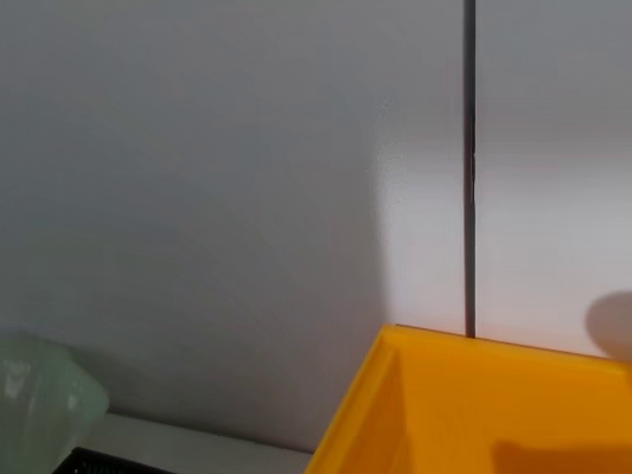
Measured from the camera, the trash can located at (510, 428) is 36.2 centimetres away.
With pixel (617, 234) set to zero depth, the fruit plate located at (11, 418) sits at 17.1 centimetres.
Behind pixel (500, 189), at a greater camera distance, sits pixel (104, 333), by 16.1 centimetres.
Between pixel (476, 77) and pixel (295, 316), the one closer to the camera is pixel (476, 77).
